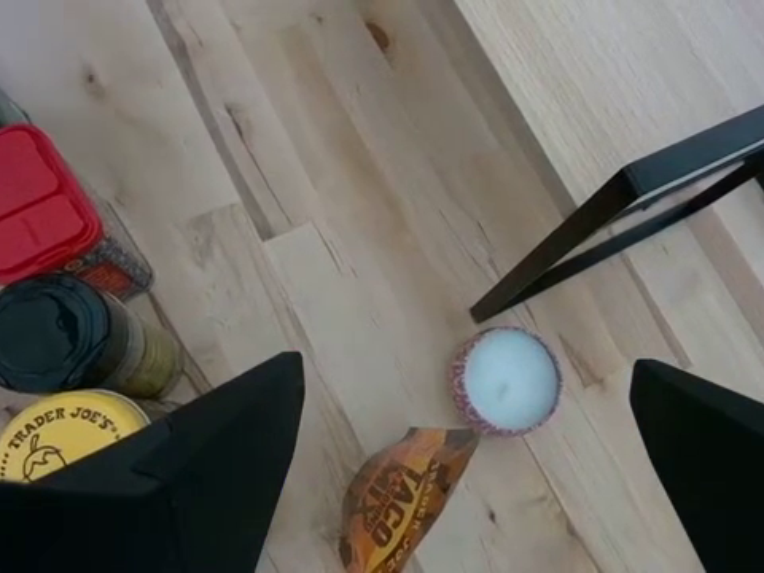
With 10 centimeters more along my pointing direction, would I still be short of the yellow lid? Nope
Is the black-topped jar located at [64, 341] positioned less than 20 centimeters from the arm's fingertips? Yep
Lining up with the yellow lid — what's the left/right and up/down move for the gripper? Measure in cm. 12.9 centimeters left, 4.8 centimeters down
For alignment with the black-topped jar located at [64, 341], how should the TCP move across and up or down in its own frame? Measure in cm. 13.9 centimeters left, 2.6 centimeters down
